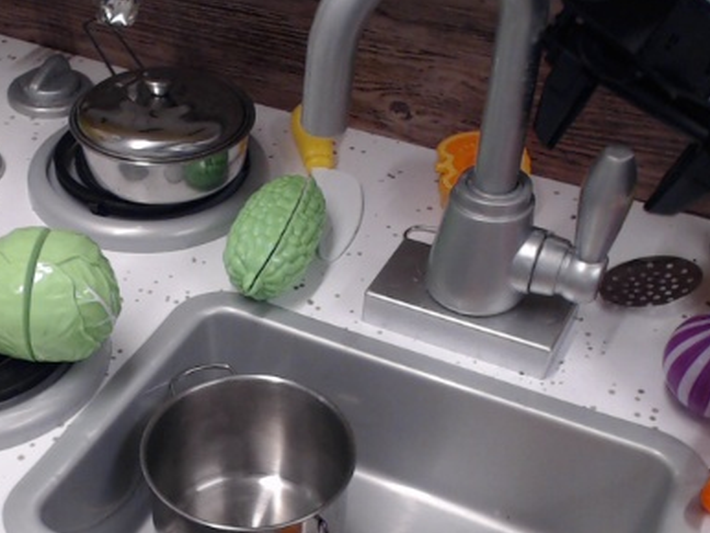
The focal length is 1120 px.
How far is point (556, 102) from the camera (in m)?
0.455
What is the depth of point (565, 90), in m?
0.446
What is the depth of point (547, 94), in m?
0.454
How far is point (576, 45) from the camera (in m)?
0.434
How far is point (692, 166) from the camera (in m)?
0.439
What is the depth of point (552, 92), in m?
0.451
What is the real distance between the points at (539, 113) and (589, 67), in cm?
3.5
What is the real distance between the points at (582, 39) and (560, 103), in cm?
2.9
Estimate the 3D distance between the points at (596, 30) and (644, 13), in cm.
2.0
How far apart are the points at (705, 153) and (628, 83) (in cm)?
4.0
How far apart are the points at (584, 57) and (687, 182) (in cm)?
6.6
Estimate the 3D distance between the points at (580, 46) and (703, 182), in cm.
7.3
